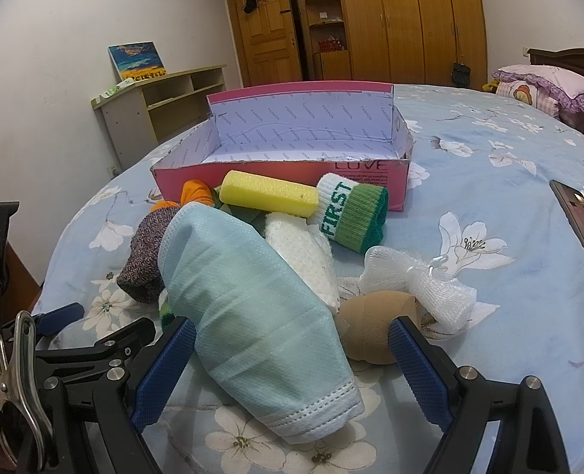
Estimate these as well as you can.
From the lens, pixel (441, 235) is about 18.6 cm away.
The estimated depth of pixel (156, 271) from the camera is 16.5 cm.
The estimated depth of pixel (403, 424) from the camera is 9.1 cm.
